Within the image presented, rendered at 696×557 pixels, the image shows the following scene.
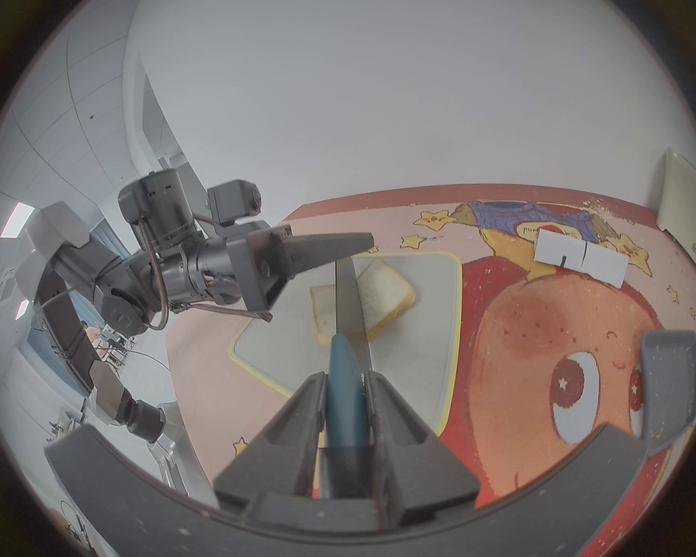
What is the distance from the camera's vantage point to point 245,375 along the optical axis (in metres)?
0.181

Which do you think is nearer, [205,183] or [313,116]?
[313,116]

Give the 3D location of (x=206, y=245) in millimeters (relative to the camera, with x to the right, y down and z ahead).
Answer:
(-117, -27, 132)

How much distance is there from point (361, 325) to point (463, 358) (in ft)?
0.282

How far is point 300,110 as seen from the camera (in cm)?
38.2

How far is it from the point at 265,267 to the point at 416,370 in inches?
5.19

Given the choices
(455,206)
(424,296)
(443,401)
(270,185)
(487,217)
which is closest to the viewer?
(443,401)

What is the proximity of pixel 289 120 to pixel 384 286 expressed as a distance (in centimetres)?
54.4

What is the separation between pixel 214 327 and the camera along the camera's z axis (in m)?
0.276

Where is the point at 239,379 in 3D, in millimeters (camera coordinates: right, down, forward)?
(-123, 116, 180)

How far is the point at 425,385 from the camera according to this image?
0.118 m

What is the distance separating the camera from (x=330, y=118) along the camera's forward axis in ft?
1.210

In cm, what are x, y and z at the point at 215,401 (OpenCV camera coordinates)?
(-15.3, 14.5, 16.5)

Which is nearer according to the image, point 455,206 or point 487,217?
point 487,217

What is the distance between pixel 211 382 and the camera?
18.8 cm

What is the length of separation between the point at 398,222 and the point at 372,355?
23.1 centimetres

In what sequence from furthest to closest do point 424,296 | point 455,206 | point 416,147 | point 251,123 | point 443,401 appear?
point 251,123 → point 416,147 → point 455,206 → point 424,296 → point 443,401

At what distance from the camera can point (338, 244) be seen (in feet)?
0.477

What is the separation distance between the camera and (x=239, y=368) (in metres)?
0.191

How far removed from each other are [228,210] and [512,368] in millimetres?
242

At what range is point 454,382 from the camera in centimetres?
11.2

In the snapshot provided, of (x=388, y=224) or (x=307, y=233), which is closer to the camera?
(x=388, y=224)

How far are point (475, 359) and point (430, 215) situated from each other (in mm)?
236
